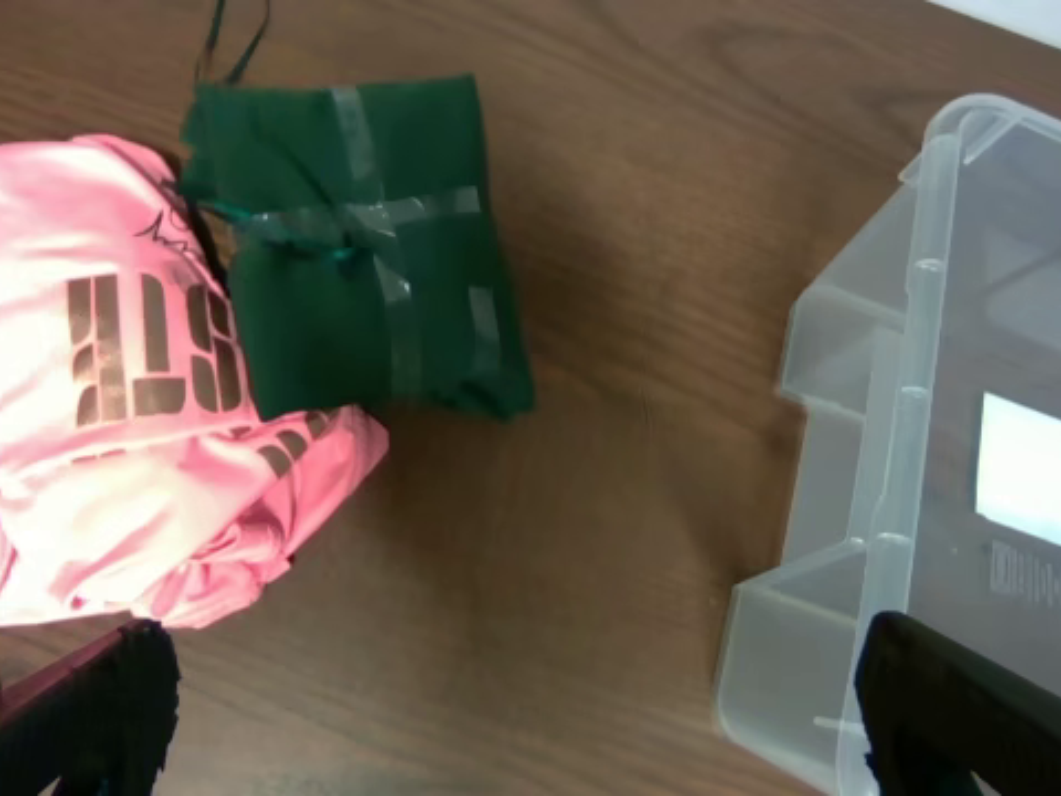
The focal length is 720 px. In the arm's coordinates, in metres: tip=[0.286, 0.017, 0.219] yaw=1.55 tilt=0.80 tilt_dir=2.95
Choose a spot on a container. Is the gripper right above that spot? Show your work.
Container: pixel (995, 354)
Going straight down, the gripper lands at: (403, 648)
Error right in the picture ≈ 0.316 m
Error up in the picture ≈ 0.157 m
Picture right, in the arm's axes = (cos(yaw), sin(yaw)) = (cos(1.55), sin(1.55)) = (0.021, 1.000)
Picture up, in the arm's axes = (-sin(yaw), cos(yaw)) = (-1.000, 0.021)
Move = error right × picture right + error up × picture up = 0.316 × (0.021, 1.000) + 0.157 × (-1.000, 0.021) = (-0.150, 0.319) m
New position = tip + move = (0.286, 0.017) + (-0.150, 0.319) = (0.136, 0.336) m
Length of the move = √((-0.150)² + 0.319²) = 0.353 m
Lined up (within 0.02 m)? 0.353 ≥ 0.02, so no
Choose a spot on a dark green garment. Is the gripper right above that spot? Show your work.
Dark green garment: pixel (323, 330)
Going straight down, the gripper lands at: (403, 648)
Error right in the picture ≈ -0.043 m
Error up in the picture ≈ 0.120 m
Picture right, in the arm's axes = (cos(yaw), sin(yaw)) = (cos(1.55), sin(1.55)) = (0.021, 1.000)
Picture up, in the arm's axes = (-sin(yaw), cos(yaw)) = (-1.000, 0.021)
Move = error right × picture right + error up × picture up = -0.043 × (0.021, 1.000) + 0.120 × (-1.000, 0.021) = (-0.121, -0.040) m
New position = tip + move = (0.286, 0.017) + (-0.121, -0.040) = (0.165, -0.023) m
Length of the move = √((-0.121)² + (-0.040)²) = 0.127 m
Lined up (within 0.02 m)? 0.127 ≥ 0.02, so no
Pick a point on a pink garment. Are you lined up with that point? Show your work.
Pink garment: pixel (131, 500)
Going straight down, the gripper lands at: (403, 648)
Error right in the picture ≈ -0.108 m
Error up in the picture ≈ 0.051 m
Picture right, in the arm's axes = (cos(yaw), sin(yaw)) = (cos(1.55), sin(1.55)) = (0.021, 1.000)
Picture up, in the arm's axes = (-sin(yaw), cos(yaw)) = (-1.000, 0.021)
Move = error right × picture right + error up × picture up = -0.108 × (0.021, 1.000) + 0.051 × (-1.000, 0.021) = (-0.053, -0.107) m
New position = tip + move = (0.286, 0.017) + (-0.053, -0.107) = (0.233, -0.090) m
Length of the move = √((-0.053)² + (-0.107)²) = 0.119 m
Lined up (within 0.02 m)? 0.119 ≥ 0.02, so no
